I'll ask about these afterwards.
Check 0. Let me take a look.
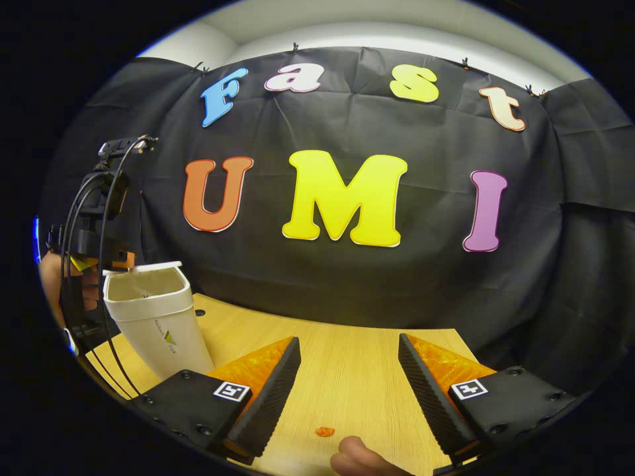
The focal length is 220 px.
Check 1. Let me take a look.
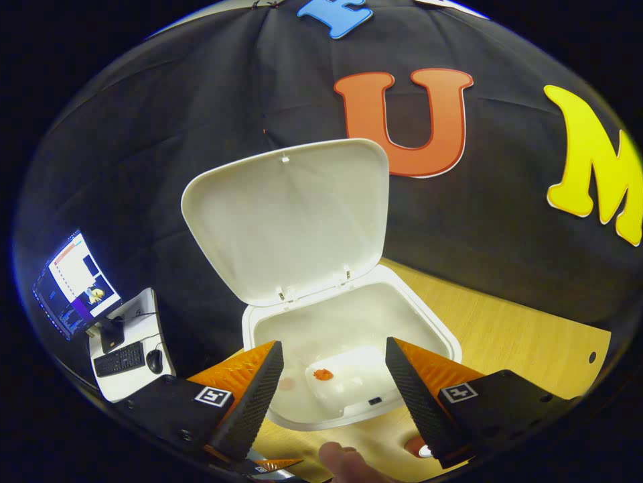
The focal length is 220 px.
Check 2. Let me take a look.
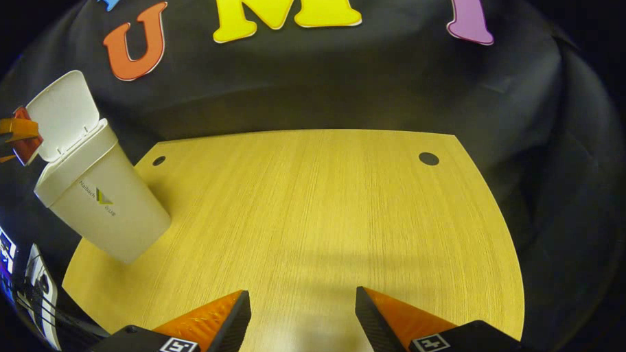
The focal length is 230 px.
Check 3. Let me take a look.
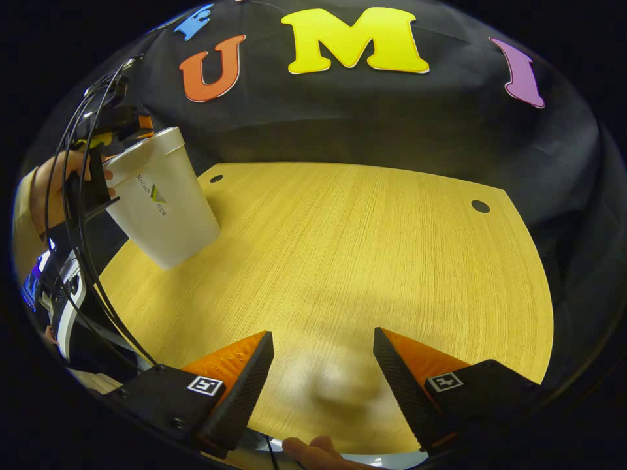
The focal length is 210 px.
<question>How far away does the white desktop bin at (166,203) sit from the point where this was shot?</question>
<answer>The distance from the camera to the white desktop bin at (166,203) is 310 millimeters.</answer>
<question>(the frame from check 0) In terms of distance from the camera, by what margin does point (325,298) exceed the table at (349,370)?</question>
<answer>The difference in camera distance, point (325,298) minus the table at (349,370), is 224 millimeters.</answer>
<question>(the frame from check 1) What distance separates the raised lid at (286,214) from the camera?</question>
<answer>The depth of the raised lid at (286,214) is 197 millimeters.</answer>
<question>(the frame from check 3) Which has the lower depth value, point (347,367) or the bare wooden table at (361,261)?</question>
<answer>Looking at point (347,367) and the bare wooden table at (361,261), the camera sits closer to point (347,367).</answer>
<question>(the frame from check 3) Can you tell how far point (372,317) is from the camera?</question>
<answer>Point (372,317) has a depth from the camera of 261 millimeters.</answer>
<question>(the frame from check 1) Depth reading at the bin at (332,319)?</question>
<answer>The range from the camera to the bin at (332,319) is 309 millimeters.</answer>
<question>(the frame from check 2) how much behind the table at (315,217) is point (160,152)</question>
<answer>The range offset of point (160,152) beyond the table at (315,217) is 267 millimeters.</answer>
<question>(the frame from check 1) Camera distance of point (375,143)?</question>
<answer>The depth of point (375,143) is 177 millimeters.</answer>
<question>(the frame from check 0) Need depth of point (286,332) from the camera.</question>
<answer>From the lens, point (286,332) is about 612 millimeters away.</answer>
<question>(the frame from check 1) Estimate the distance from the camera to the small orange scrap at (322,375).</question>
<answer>The z-distance from the camera to the small orange scrap at (322,375) is 372 millimeters.</answer>
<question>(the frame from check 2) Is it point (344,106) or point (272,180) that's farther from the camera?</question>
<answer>Of point (344,106) and point (272,180), the more remote from the camera is point (344,106).</answer>
